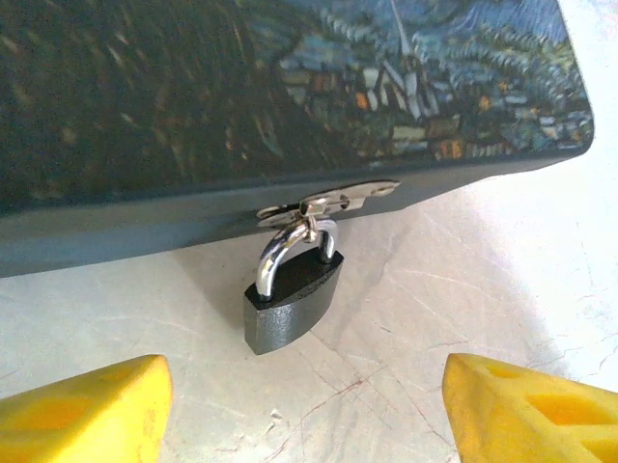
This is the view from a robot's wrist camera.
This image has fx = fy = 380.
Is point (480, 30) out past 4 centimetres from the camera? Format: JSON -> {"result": true}
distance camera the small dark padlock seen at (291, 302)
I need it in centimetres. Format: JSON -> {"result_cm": 10.2}
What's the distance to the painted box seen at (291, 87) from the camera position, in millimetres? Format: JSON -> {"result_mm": 59}
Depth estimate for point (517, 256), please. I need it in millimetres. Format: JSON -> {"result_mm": 202}
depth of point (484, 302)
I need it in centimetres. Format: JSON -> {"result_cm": 18.2}
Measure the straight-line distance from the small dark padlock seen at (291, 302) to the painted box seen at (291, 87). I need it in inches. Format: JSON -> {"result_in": 2.4}
